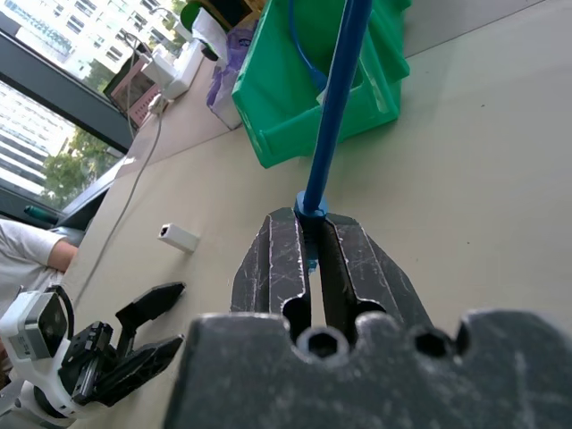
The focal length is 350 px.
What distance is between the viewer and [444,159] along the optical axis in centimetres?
21.2

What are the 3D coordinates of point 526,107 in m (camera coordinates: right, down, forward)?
(0.135, -0.059, 0.191)

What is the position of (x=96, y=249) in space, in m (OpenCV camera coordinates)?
(-0.329, 0.062, 0.622)

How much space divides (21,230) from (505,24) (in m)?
1.085

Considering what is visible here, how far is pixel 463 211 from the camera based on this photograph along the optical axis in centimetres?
18.8

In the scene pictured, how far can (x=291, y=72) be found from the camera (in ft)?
1.121

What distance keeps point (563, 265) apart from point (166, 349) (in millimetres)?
271

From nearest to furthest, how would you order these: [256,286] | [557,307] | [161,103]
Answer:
1. [256,286]
2. [557,307]
3. [161,103]

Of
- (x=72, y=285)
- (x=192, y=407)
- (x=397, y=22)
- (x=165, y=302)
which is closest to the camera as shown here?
(x=192, y=407)

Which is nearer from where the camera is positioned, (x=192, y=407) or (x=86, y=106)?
(x=192, y=407)

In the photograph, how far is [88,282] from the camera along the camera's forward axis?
56.3 centimetres

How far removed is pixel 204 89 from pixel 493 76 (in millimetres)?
512

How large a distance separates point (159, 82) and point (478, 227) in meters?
0.691

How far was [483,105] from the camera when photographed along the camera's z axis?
212 millimetres

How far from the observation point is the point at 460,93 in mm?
227

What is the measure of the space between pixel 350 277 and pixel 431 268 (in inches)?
5.39

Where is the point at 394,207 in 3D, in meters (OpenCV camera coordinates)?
(0.071, -0.004, 0.221)

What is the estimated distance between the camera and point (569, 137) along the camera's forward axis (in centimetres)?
16.8

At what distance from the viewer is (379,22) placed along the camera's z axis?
0.234m

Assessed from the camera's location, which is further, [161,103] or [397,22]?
[161,103]

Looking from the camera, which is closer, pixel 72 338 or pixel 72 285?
pixel 72 338

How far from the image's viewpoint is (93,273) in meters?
0.573

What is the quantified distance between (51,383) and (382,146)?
0.314 m
